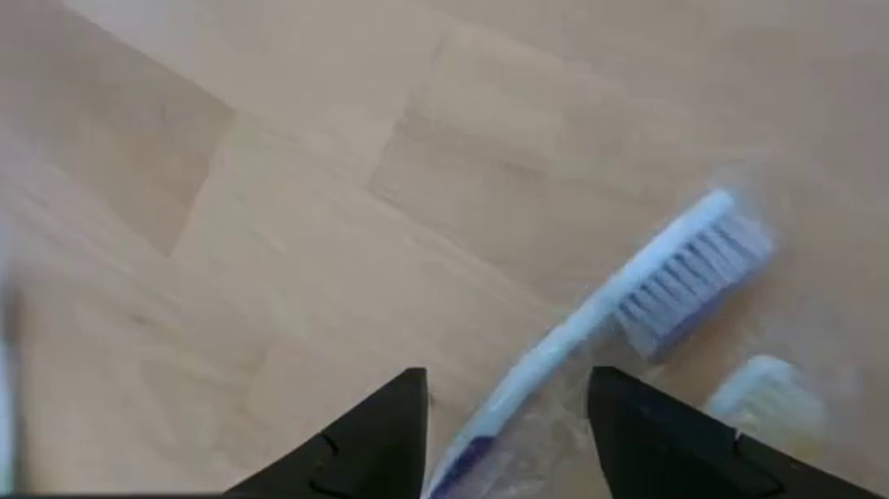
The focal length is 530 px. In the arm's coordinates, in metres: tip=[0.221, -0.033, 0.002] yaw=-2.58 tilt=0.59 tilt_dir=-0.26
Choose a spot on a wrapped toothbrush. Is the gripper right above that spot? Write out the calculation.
Wrapped toothbrush: at (588, 334)
Where the gripper would land: (522, 384)
Offset right in the image ≈ 0.015 m
Offset up in the image ≈ 0.011 m
Image right, in the arm's axes = (cos(yaw), sin(yaw)) = (cos(-2.58), sin(-2.58)) = (-0.846, -0.533)
Image up, in the arm's axes = (-sin(yaw), cos(yaw)) = (0.533, -0.846)
Move = offset right × image right + offset up × image up = 0.015 × (-0.846, -0.533) + 0.011 × (0.533, -0.846) = (-0.007, -0.017) m
Goal = tip + move = (0.221, -0.033) + (-0.007, -0.017) = (0.214, -0.050) m
Length of the move = √((-0.007)² + (-0.017)²) = 0.018 m
Lined up (within 0.02 m)? 0.018 < 0.02, so yes
